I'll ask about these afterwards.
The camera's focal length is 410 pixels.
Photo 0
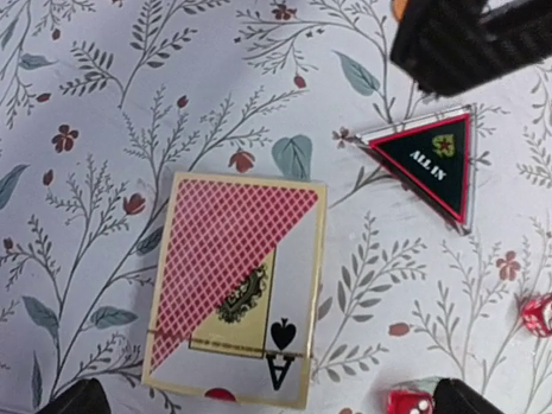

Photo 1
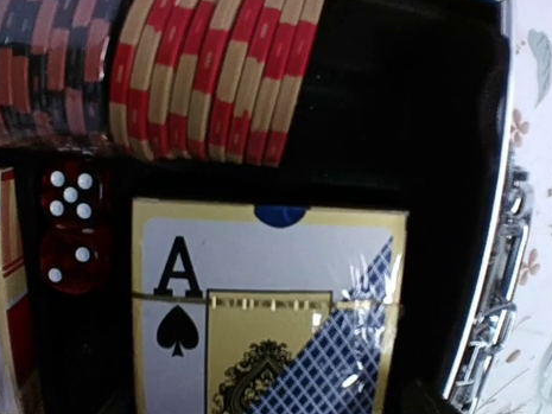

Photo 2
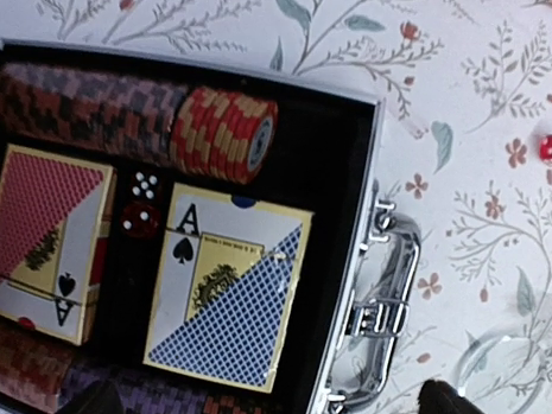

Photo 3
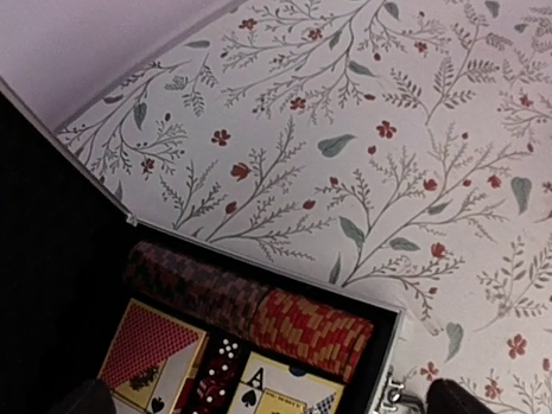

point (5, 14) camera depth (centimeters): 27.6
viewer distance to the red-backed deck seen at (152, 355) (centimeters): 25.7
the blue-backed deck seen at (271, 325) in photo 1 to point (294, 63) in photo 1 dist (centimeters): 5.7
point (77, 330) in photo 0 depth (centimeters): 16.9
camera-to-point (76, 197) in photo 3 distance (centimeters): 22.8
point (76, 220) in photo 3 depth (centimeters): 23.8
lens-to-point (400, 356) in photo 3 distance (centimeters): 25.8
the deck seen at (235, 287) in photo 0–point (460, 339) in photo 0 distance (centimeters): 10.3
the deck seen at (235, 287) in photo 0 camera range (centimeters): 15.3
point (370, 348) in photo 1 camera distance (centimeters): 9.5
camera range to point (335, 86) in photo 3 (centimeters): 35.3
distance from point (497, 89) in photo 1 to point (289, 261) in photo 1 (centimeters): 6.3
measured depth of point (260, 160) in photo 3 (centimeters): 33.4
